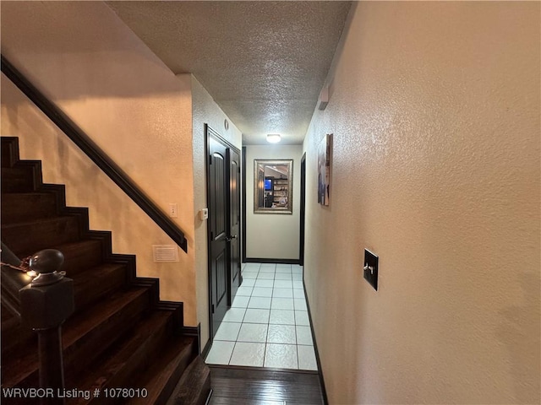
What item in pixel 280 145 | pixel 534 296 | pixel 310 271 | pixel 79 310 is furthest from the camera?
pixel 280 145

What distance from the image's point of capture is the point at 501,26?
1.21 feet

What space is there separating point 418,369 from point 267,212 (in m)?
4.18

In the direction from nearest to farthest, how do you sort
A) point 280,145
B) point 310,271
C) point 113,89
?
point 113,89, point 310,271, point 280,145

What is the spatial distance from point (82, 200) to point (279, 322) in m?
2.30

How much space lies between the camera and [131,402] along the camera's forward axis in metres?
1.37

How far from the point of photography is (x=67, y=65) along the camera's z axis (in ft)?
6.38

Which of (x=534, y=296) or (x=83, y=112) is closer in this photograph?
(x=534, y=296)

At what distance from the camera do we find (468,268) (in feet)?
1.42

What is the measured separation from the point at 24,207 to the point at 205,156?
1.42 metres

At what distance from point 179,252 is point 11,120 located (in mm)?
1811

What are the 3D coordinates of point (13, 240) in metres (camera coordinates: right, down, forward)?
(-1.68, 0.25, 1.57)

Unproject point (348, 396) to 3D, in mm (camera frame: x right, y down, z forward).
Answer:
(382, 952, 1172)

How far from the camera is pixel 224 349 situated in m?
2.27

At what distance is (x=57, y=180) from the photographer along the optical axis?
6.74 feet

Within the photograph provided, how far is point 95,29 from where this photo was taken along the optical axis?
172cm

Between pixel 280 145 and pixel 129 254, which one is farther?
pixel 280 145

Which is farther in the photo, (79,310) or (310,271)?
(310,271)

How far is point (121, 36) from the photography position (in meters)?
1.84

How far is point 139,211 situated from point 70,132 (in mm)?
777

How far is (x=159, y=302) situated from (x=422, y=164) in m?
2.17

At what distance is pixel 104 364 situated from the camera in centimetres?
141

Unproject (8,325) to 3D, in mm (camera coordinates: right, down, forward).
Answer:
(-1317, 617, 1204)
